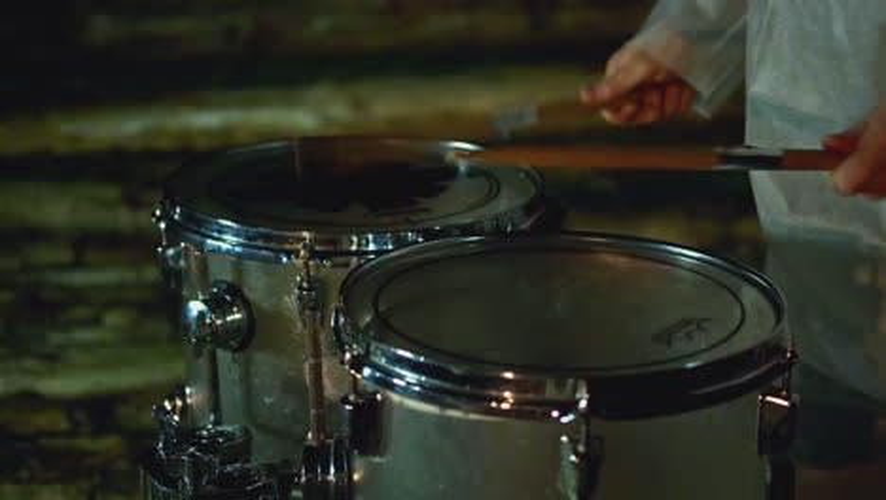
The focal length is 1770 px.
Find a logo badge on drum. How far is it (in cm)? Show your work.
Pixel: (682, 332)
Edges: (654, 339), (712, 319)
Span in pixels = √((712 − 654)² + (339 − 319)²) = 61 px
Actual span ≈ 4.7 cm
Depth = focal length × actual span ÷ span in pixels = 1770 × 4.7 ÷ 61 = 136.4 cm
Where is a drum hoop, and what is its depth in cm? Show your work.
Pixel: (565, 385)
Edges: (345, 358), (792, 362)
Span in pixels = √((792 − 345)² + (362 − 358)²) = 447 px
Actual span ≈ 30.7 cm
Depth = focal length × actual span ÷ span in pixels = 1770 × 30.7 ÷ 447 = 121.6 cm
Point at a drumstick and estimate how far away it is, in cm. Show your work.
Pixel: (654, 158)
Edges: (453, 154), (839, 161)
Span in pixels = √((839 − 453)² + (161 − 154)²) = 386 px
Actual span ≈ 29.9 cm
Depth = focal length × actual span ÷ span in pixels = 1770 × 29.9 ÷ 386 = 137.1 cm
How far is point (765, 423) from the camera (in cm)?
125.6
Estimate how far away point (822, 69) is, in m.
1.537
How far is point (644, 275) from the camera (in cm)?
141.9
